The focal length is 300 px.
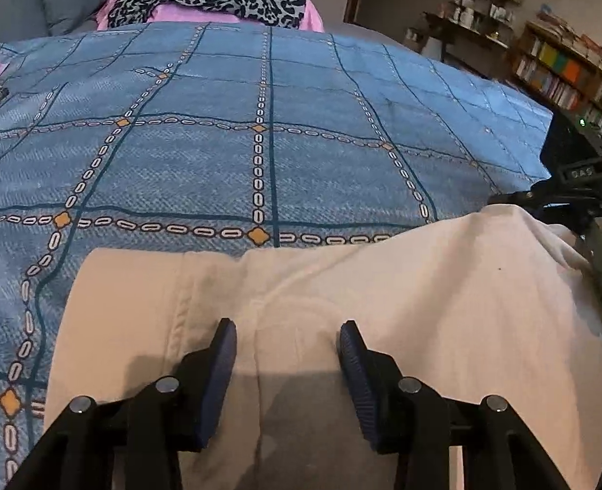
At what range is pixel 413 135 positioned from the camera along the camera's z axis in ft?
1.095

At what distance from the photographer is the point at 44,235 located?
14.0 cm

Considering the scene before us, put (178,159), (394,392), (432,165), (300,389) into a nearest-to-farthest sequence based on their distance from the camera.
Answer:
(394,392) → (300,389) → (178,159) → (432,165)

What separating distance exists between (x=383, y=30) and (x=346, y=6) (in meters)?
0.744

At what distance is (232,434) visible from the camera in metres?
0.093

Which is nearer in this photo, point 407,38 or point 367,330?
point 367,330

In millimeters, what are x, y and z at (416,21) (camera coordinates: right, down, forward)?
(1522, -2868, 2868)

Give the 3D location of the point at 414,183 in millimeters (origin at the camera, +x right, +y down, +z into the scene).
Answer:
(105, -57, 259)

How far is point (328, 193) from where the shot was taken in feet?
0.731

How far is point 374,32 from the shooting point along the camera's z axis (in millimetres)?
2263

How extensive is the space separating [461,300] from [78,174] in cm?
27.4

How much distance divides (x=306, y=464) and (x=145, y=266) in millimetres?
107

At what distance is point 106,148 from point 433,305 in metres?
0.265

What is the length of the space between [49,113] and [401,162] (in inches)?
15.23

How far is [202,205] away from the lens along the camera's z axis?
0.188 m

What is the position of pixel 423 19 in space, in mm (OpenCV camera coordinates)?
(1564, -2813, 2735)

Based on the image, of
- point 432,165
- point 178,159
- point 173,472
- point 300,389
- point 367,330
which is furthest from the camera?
point 432,165

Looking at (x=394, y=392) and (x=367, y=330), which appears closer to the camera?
(x=394, y=392)

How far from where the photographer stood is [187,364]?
7.8 centimetres

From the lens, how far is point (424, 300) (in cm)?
14.7

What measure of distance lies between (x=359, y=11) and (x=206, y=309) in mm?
5063

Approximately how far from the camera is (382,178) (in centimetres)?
25.3

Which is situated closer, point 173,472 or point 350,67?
point 173,472
